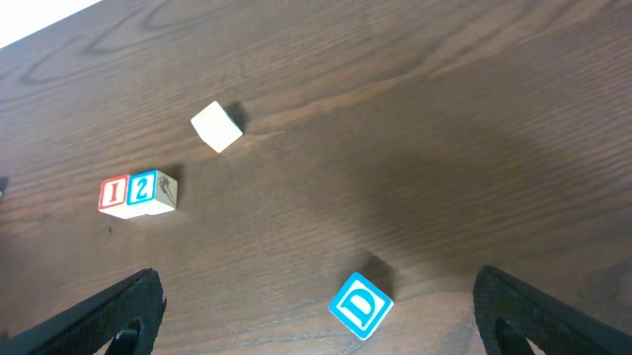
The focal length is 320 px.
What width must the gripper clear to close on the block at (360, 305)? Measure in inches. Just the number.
1.2
